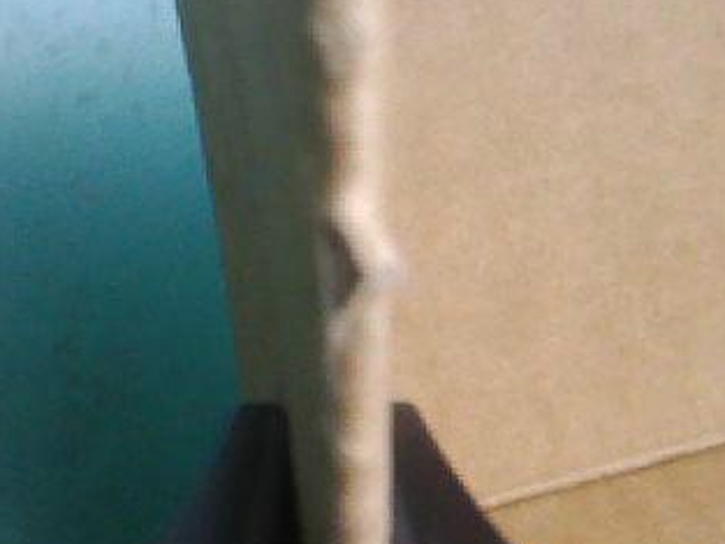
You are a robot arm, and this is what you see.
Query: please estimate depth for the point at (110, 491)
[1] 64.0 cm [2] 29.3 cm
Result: 2
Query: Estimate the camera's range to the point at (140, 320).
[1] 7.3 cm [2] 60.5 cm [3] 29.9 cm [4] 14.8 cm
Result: 3
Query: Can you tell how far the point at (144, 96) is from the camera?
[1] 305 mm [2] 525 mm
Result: 1
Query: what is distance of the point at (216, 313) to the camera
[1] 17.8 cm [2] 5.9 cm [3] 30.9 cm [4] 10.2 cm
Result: 3
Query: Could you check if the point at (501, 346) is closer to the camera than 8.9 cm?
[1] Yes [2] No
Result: 2
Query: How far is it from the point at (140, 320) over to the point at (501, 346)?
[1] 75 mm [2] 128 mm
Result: 2
